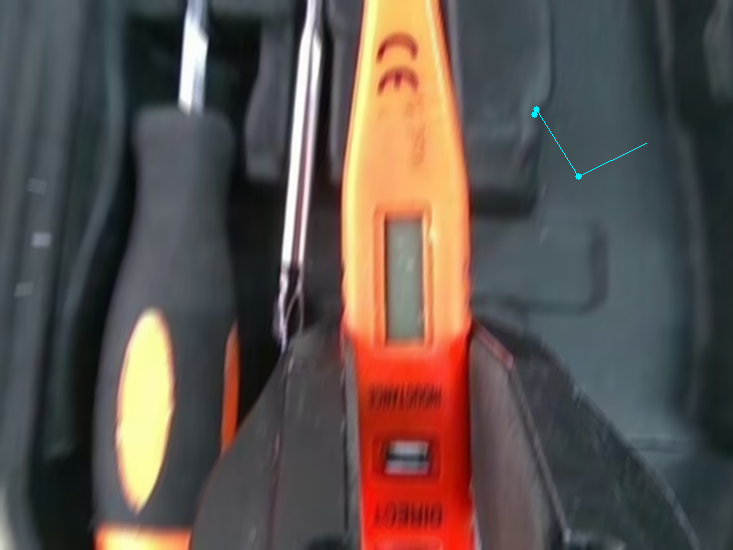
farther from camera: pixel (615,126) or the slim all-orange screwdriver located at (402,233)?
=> pixel (615,126)
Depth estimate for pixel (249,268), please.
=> about 12.8 centimetres
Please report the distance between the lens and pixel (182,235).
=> about 12.1 centimetres
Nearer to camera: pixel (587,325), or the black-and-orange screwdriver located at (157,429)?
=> the black-and-orange screwdriver located at (157,429)
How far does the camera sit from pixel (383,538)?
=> about 8.9 centimetres
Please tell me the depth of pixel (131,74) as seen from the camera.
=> about 13.1 centimetres
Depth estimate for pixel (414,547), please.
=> about 8.9 centimetres
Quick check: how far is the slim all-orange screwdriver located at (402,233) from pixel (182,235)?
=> about 4.8 centimetres
